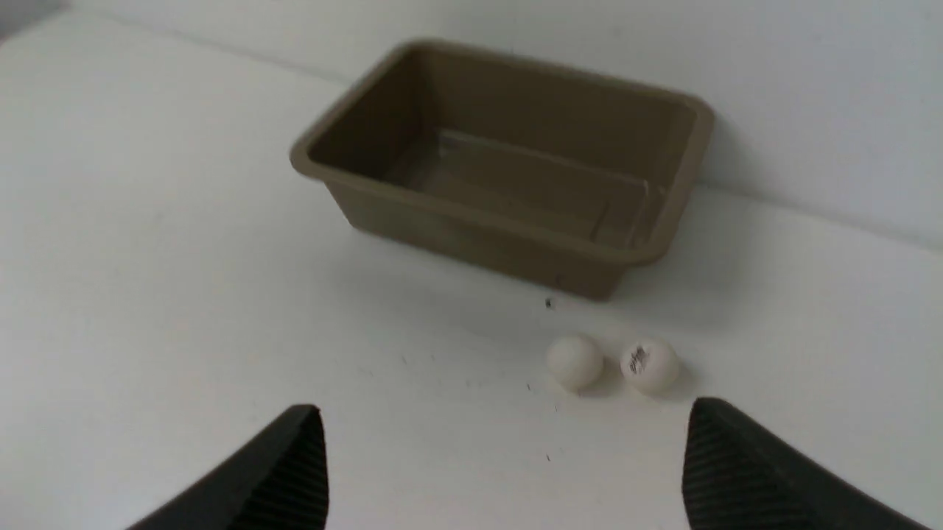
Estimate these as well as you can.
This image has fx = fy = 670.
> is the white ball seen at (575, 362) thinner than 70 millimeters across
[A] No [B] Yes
B
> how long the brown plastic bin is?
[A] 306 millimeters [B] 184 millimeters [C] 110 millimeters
A
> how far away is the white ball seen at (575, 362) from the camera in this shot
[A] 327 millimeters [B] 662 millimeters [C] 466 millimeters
C
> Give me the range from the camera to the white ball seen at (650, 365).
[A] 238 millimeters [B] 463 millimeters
B
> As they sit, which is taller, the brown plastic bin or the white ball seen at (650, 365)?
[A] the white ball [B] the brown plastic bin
B
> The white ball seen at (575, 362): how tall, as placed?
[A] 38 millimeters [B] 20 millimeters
A
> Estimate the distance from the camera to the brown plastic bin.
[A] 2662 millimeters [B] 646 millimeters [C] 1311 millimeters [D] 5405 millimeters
B
